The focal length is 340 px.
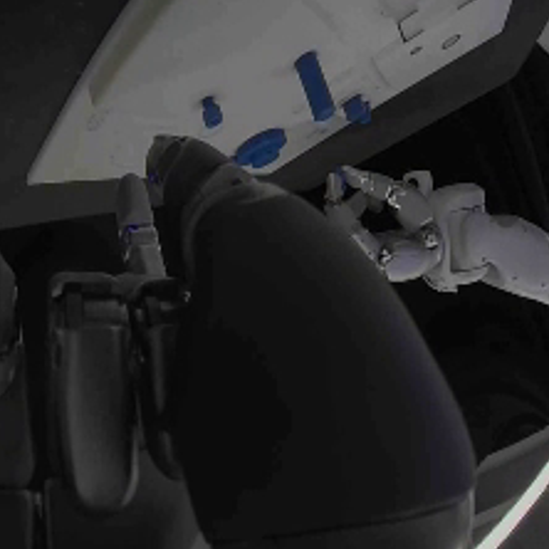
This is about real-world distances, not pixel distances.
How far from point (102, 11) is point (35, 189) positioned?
17.0 cm

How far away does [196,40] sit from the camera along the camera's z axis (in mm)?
145

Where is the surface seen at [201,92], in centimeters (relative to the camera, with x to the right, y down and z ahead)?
(-4.4, -9.1, 19.2)

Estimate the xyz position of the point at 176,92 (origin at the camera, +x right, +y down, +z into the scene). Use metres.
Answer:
(-0.055, -0.085, 0.177)

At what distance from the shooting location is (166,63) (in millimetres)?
148

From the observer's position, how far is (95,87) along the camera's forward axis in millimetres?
146

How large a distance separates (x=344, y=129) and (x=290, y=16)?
353mm

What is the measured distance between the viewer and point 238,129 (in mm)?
298

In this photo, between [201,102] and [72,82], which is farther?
[201,102]

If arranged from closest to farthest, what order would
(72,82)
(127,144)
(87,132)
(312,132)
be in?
1. (72,82)
2. (87,132)
3. (127,144)
4. (312,132)

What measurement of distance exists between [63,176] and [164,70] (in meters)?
0.136

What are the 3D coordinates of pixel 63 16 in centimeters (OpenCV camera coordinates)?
(-9.2, -9.3, 11.0)

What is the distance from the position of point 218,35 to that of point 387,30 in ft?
0.558

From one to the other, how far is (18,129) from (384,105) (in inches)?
17.74

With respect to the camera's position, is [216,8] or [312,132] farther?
[312,132]

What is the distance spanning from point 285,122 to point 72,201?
9.16 inches

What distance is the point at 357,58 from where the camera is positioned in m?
0.271

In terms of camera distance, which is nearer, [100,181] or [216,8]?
[216,8]

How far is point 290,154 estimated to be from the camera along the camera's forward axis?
1.543ft

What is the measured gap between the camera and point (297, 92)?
0.871 ft

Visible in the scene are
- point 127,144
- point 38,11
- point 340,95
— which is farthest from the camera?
point 340,95

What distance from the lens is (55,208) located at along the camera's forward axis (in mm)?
282

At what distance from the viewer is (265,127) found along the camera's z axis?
0.332 metres
